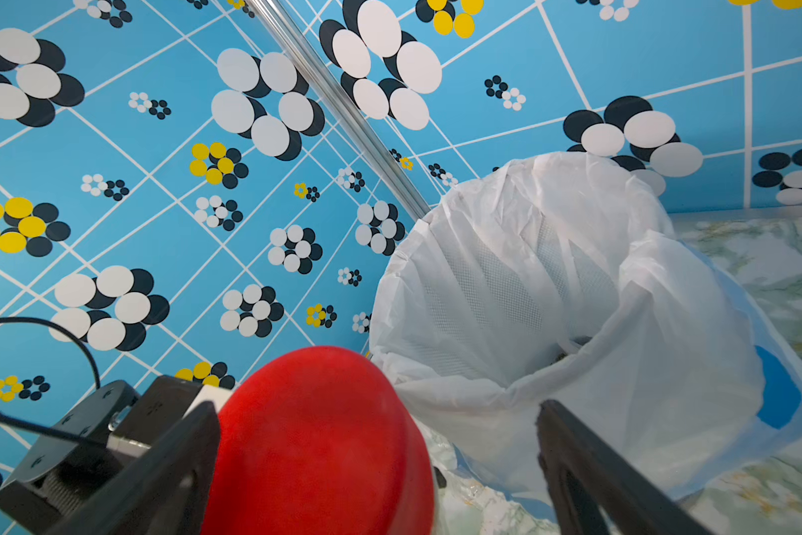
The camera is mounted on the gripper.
[request] Test item: indicate whether the lid at column 322, row 445 is located left or right of the gripper.
[reply] left
